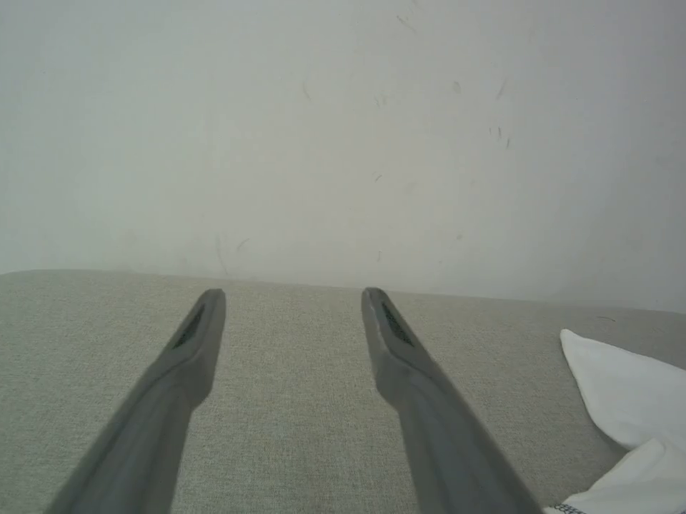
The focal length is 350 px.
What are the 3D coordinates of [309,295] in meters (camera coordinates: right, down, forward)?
(-0.042, 0.048, 0.424)

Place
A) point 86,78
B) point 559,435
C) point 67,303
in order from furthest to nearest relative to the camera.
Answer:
point 86,78, point 67,303, point 559,435

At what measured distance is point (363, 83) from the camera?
1.546ft

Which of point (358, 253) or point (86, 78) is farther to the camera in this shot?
point (358, 253)

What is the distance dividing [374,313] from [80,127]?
0.554 meters

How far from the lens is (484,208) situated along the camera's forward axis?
0.581 m

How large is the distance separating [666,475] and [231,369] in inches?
12.39

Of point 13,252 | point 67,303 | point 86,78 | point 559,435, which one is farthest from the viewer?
point 13,252

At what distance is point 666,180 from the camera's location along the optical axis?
0.595 metres

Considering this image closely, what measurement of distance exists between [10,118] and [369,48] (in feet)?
1.668

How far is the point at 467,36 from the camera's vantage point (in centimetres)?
46.0

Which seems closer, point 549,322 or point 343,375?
point 343,375

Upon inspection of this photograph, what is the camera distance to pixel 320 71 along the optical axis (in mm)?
458

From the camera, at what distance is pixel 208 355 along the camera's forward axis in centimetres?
8.2

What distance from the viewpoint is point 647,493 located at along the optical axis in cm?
22.7

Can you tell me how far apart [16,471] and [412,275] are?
55.1cm

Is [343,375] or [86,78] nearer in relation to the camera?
[343,375]

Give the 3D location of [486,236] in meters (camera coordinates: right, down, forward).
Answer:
(0.236, -0.033, 0.608)

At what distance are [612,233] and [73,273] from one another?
2.733ft

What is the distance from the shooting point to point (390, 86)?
478mm

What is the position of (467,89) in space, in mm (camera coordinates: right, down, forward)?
(169, -229, 491)

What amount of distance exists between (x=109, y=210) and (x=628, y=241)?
2.859 feet

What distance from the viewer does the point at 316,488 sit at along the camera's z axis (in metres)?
0.207
